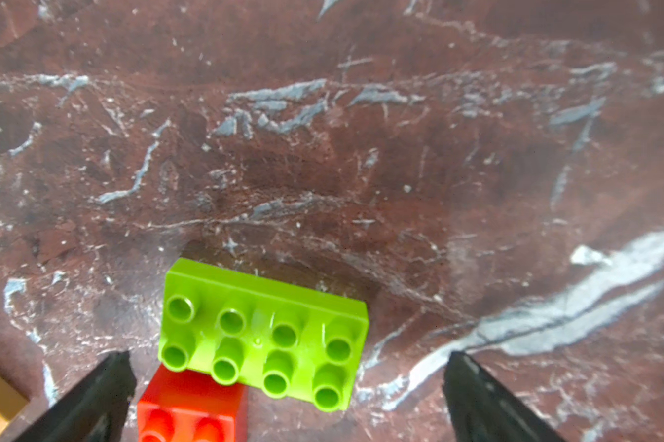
Sideways and up-down adjustment to point the claw at the lime green square brick at (272, 335)?
Answer: Left by 0.5 cm / up by 0.6 cm.
Find the depth of the lime green square brick at (272, 335).
Answer: 9.7 cm.
